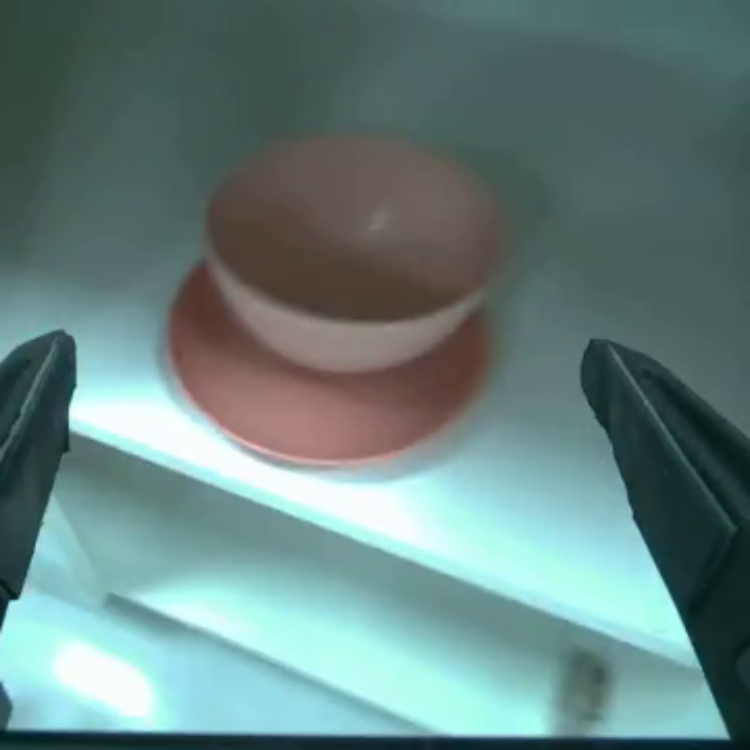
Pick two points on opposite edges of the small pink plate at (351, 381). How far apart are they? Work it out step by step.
Real span: about 16.3 cm
Endpoints: (169, 350), (467, 401)
Apparent span = sqrt((467 - 169)^2 + (401 - 350)^2) = 302 px
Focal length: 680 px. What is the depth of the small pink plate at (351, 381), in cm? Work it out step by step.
Depth = focal length * real span / apparent span = 680 * 16.3 / 302 = 36.7 cm
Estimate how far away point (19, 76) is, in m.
0.553
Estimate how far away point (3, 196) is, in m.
0.469
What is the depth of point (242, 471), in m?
0.338
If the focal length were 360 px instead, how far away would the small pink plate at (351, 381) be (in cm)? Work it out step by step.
Depth = focal length * real span / apparent span = 360 * 16.3 / 302 = 19.4 cm
